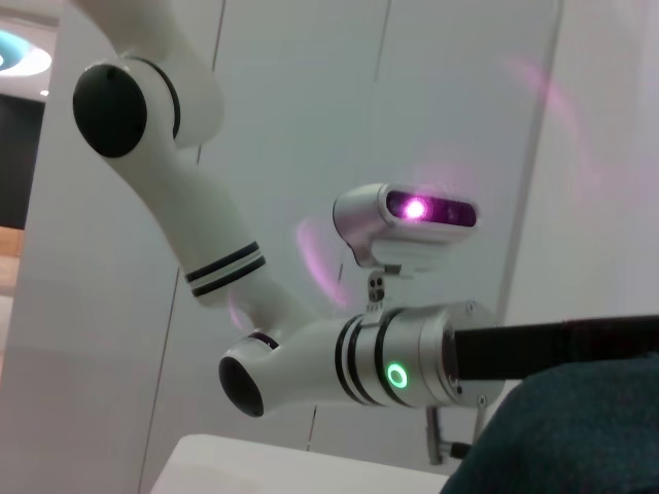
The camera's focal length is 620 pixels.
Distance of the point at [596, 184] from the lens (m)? About 1.048 m.
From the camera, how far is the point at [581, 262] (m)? About 1.061 m.
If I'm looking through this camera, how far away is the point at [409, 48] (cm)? About 134.4 cm.
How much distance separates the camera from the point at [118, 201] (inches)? About 54.5 in.
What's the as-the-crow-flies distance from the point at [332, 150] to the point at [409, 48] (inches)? About 10.7 in.
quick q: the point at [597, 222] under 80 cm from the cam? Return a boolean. False
